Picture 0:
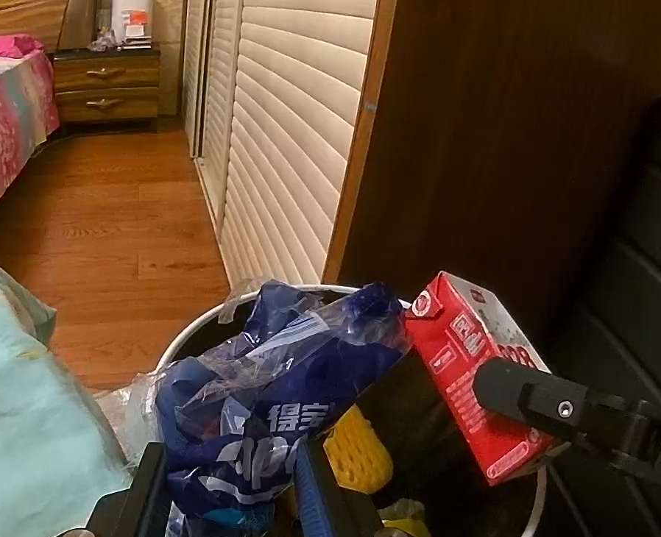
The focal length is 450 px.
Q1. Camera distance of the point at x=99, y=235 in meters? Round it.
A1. Seen from the camera, the point at x=99, y=235 lies at a depth of 1.19 meters.

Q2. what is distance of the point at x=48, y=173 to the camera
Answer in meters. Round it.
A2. By my estimate, the point at x=48, y=173 is 1.49 meters from the camera.

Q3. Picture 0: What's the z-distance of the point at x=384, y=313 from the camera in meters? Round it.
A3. The camera sees the point at x=384, y=313 at a depth of 0.15 meters.

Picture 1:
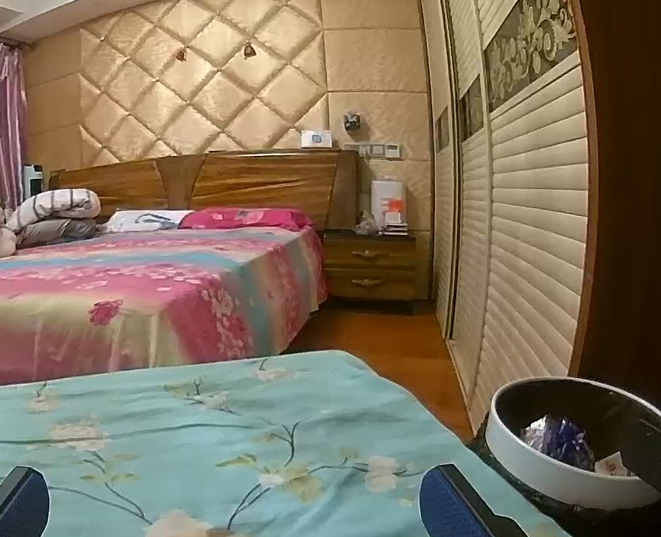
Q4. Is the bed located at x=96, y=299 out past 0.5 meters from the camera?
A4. Yes

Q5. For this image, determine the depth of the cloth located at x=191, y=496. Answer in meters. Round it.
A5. The depth of the cloth located at x=191, y=496 is 0.27 meters.

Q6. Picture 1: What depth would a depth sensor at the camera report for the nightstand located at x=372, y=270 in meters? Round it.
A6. The nightstand located at x=372, y=270 is at a depth of 2.39 meters.

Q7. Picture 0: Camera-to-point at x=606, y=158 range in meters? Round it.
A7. The image puts the point at x=606, y=158 at a depth of 0.44 meters.

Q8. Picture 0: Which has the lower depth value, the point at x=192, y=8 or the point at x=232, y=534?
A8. Of the point at x=192, y=8 and the point at x=232, y=534, the shallower in depth is the point at x=232, y=534.

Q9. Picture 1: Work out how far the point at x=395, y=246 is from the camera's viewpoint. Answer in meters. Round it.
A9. The point at x=395, y=246 lies at roughly 2.39 meters from the camera.

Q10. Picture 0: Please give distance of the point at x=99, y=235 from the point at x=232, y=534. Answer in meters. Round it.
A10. Measured point to point, the point at x=99, y=235 and the point at x=232, y=534 are 1.27 meters apart.

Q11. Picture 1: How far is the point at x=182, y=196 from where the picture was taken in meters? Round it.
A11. The point at x=182, y=196 appears at a camera distance of 2.58 meters.

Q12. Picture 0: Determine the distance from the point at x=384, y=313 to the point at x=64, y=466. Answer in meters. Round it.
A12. The real-world distance between the point at x=384, y=313 and the point at x=64, y=466 is approximately 0.16 meters.

